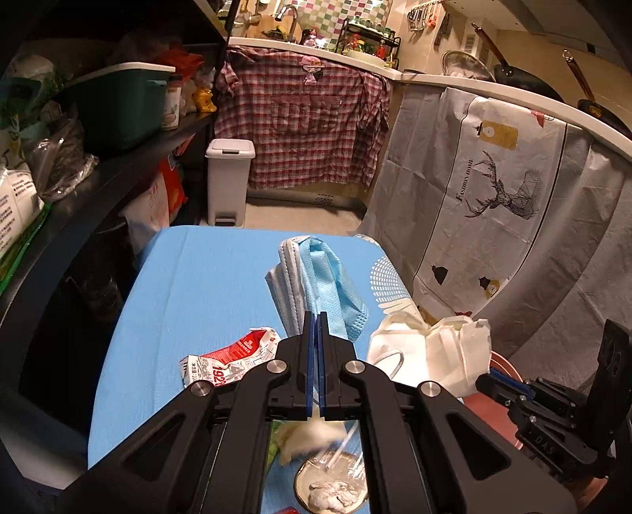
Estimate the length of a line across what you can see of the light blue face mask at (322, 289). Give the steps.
Real size: about 5.0 cm
Edges: (276, 307), (349, 279)
Size in pixels = sqrt((349 - 276)^2 + (307 - 279)^2) = 78 px
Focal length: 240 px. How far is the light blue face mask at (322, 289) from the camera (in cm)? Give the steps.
Depth = focal length * real size / size in pixels = 240 * 5.0 / 78 = 15.4 cm
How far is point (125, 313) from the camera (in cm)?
25.2
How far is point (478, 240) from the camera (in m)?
0.543
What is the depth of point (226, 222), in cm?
101.5
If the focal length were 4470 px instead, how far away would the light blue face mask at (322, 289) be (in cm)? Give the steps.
Depth = focal length * real size / size in pixels = 4470 * 5.0 / 78 = 286.5 cm
